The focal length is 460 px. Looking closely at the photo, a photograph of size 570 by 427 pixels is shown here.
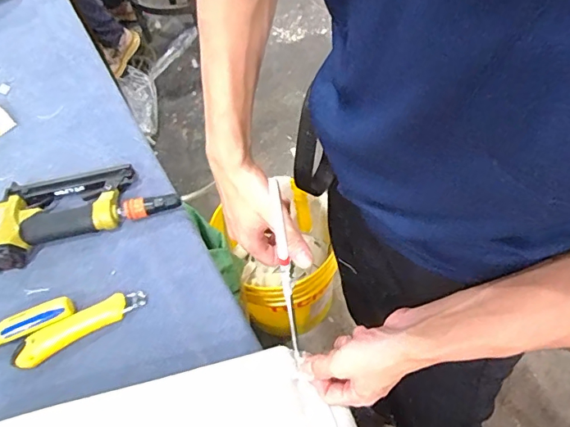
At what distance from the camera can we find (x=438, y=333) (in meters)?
0.382

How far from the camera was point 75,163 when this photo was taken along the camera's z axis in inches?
29.95

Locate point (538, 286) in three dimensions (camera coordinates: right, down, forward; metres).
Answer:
(0.202, 0.059, 0.353)

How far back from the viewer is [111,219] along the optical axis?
65.9 cm

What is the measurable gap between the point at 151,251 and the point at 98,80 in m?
0.420

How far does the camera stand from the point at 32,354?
0.563 meters

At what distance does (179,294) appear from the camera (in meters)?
0.594

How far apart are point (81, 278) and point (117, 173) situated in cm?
16.6

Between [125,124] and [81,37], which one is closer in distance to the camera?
[125,124]

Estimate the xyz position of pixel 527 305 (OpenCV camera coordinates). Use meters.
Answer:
(0.192, 0.073, 0.351)

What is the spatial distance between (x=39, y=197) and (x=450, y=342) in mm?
609

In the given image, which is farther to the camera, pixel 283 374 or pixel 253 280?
pixel 253 280

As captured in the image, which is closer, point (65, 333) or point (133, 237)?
point (65, 333)

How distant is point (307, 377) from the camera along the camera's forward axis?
0.480m

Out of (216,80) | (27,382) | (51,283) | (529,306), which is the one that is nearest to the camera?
(529,306)

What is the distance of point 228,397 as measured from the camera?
485mm

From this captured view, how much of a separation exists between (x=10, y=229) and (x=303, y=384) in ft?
1.479

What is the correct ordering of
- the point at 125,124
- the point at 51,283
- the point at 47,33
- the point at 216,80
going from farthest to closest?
the point at 47,33 → the point at 125,124 → the point at 51,283 → the point at 216,80

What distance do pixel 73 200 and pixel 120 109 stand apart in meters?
0.221

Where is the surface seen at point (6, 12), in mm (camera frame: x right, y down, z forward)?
(-606, -439, 1071)

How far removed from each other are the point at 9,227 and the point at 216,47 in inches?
16.02

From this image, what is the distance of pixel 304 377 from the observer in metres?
0.479

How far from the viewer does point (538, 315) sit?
1.120 ft
